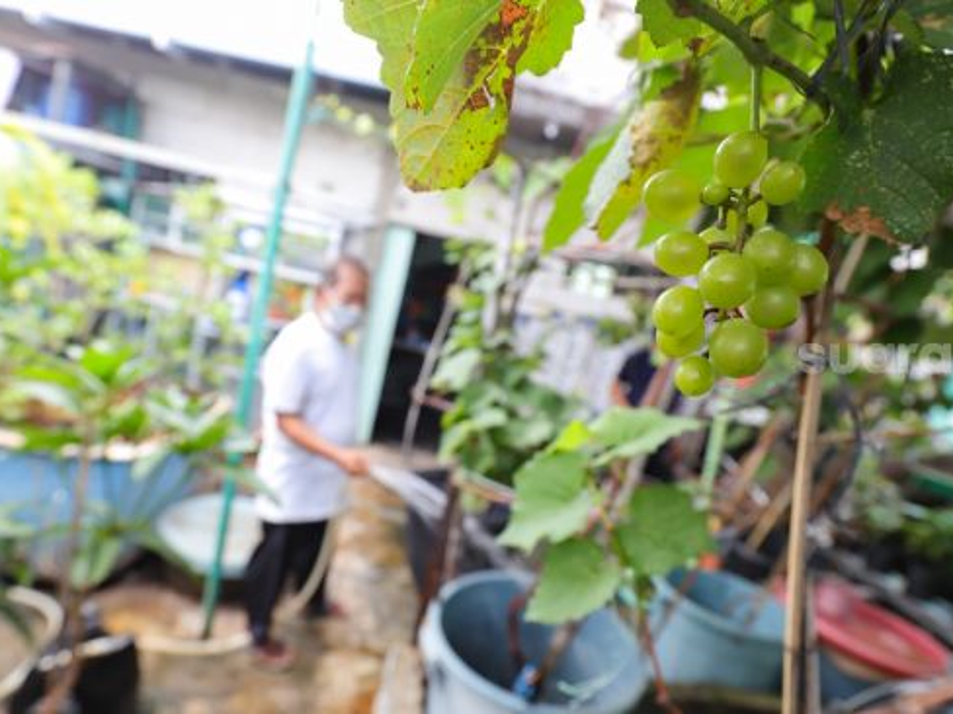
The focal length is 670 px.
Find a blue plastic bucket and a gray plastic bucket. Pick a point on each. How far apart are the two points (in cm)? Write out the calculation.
Blue plastic bucket: at (51, 488), depth ≈ 254.9 cm
Gray plastic bucket: at (719, 633), depth ≈ 161.0 cm
Offset in the image plane ≈ 218.9 cm
Depth offset = 254.9 - 161.0 = 93.9 cm
Distance = √(offset in the image plane² + depth offset²) = √(218.9² + 93.9²) = 238.2 cm
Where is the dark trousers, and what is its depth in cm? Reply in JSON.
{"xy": [280, 568], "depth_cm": 241.7}
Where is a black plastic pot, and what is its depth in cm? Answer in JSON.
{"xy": [432, 537], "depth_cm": 248.2}
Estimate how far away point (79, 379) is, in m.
1.583
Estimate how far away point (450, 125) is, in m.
0.676
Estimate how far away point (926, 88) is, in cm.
68.1
